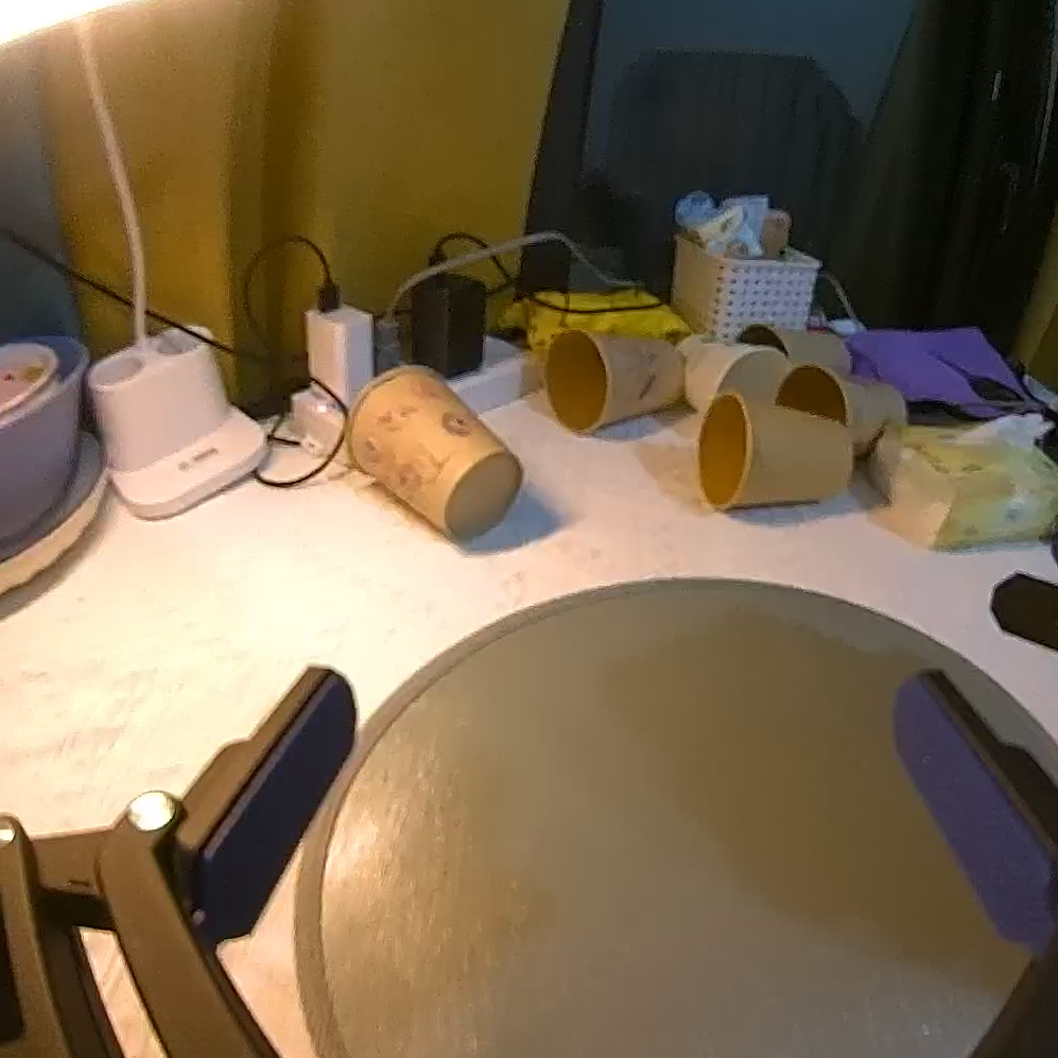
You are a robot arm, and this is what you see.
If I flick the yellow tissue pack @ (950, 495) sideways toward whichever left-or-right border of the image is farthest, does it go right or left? left
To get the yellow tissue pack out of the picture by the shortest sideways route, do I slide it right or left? right
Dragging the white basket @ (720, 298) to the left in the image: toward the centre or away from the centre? toward the centre
